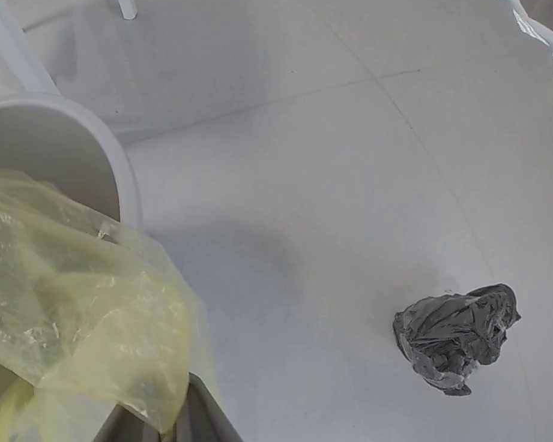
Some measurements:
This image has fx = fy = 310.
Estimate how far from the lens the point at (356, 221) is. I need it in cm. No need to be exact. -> 43 centimeters
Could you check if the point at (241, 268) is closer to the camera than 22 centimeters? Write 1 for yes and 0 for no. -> 0
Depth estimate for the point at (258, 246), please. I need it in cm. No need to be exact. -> 40 centimeters
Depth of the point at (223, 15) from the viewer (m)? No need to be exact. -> 0.57 meters
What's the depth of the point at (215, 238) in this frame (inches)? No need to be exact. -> 15 inches
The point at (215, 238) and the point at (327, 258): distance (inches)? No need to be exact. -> 6 inches
